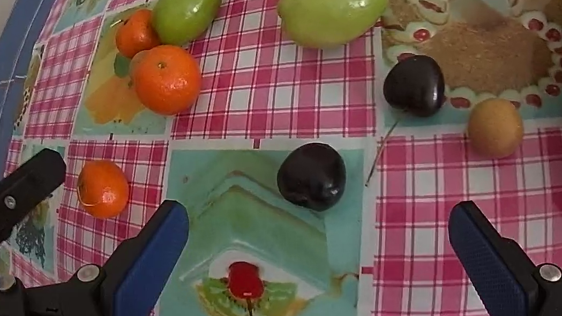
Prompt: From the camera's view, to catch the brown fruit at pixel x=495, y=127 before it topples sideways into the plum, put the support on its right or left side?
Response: left

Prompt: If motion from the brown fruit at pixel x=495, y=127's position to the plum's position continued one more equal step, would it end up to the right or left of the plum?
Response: left

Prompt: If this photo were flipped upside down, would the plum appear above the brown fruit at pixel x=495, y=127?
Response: yes

